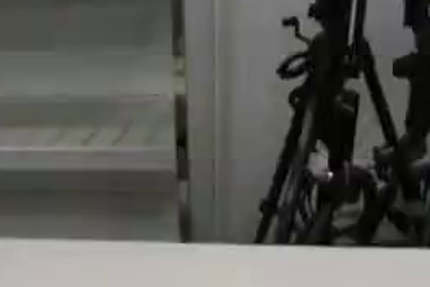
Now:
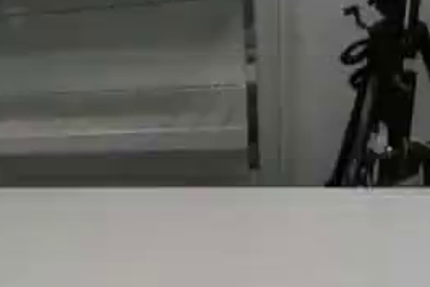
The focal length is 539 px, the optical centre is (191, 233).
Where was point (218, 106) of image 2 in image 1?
[144, 118]
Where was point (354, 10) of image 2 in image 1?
[293, 21]
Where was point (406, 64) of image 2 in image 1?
[348, 83]
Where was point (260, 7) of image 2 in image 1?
[192, 12]
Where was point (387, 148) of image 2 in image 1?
[327, 172]
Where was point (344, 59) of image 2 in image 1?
[282, 72]
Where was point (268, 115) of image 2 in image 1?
[200, 129]
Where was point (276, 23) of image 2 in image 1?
[209, 30]
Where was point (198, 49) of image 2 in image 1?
[125, 54]
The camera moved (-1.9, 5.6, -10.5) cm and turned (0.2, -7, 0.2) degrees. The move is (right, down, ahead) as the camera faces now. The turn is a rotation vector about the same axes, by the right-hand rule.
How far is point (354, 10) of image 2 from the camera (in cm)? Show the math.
Same point in image 1: (293, 21)
Lens distortion: small
Corrected for the turn = (293, 21) rotated by (-0.2, 7, -0.2) degrees = (362, 16)
Parallax in x = 362 - 354 = 8 px, too small to triangulate
Depth ≈ 103.9 cm
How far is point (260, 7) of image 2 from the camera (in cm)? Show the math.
Same point in image 1: (192, 12)
Lens distortion: small
Corrected for the turn = (192, 12) rotated by (-0.2, 7, -0.2) degrees = (257, 12)
Parallax in y = 12 - 7 = 5 px, too small to triangulate
Depth ≈ 123.2 cm
